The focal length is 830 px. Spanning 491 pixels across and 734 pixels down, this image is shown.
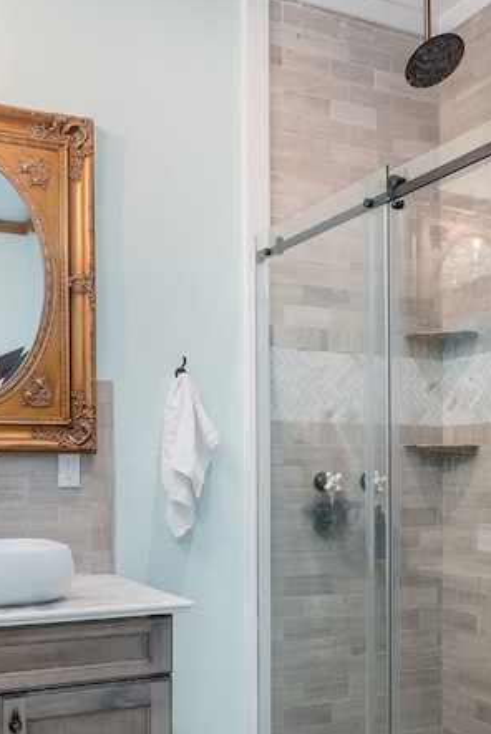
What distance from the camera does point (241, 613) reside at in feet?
8.91

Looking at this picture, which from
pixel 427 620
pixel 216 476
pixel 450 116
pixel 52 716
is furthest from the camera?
pixel 450 116

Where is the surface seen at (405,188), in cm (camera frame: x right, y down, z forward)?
(42, -47, 234)

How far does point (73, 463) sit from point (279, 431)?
2.28 ft

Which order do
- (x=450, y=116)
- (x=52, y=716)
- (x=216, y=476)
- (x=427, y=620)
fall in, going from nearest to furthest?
(x=52, y=716) < (x=427, y=620) < (x=216, y=476) < (x=450, y=116)

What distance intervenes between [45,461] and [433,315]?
119 centimetres

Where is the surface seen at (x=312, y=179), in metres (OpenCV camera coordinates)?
(0.23, -0.64, 3.06)

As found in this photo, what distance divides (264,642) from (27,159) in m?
1.70

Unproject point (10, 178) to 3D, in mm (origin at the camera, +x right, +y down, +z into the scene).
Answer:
(-687, -540, 2442)

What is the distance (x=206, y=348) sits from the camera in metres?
2.76

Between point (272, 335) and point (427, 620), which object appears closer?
point (427, 620)

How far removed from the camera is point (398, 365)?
231 centimetres

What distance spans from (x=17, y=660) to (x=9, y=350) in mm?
928

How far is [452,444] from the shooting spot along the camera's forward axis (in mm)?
2293

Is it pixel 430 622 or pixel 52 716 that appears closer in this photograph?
pixel 52 716

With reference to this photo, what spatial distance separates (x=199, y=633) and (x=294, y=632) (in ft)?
1.01

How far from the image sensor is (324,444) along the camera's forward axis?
2549mm

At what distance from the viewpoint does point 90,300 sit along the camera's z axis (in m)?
2.50

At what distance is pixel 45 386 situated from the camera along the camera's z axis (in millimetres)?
2414

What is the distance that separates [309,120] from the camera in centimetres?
307

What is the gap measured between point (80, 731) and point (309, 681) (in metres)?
0.90

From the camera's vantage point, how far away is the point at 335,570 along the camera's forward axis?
96.5 inches
